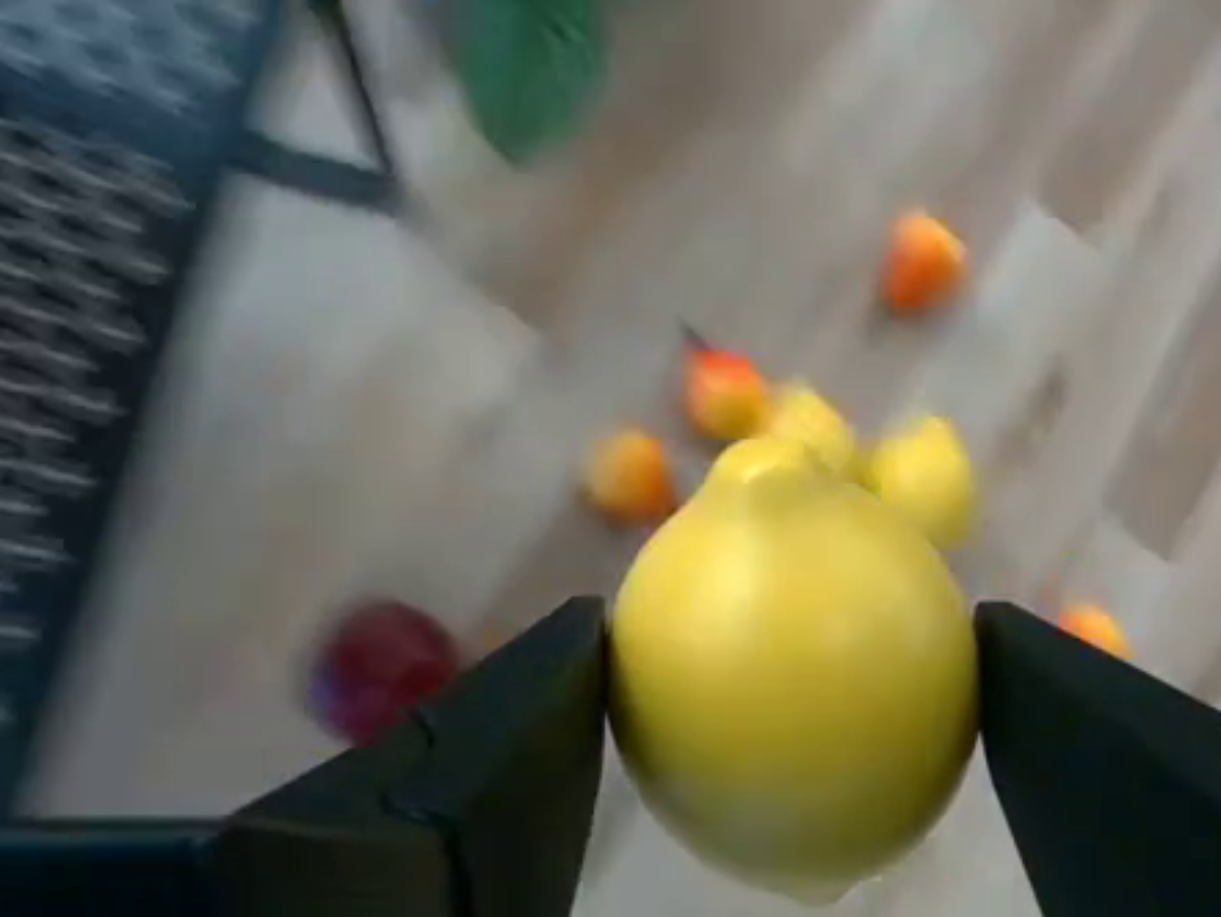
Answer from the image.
Q1. To correct an aim that landed on the dark red fruit near <388, 661> when the smooth yellow plastic lemon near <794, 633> was the target, which way in the image should it move, left or right?
A1. right

Q2. Suppose the smooth yellow plastic lemon was accidentally set down in the dark red fruit near <388, 661>'s spot. To return it, should it go right or left in this view?
A2. right

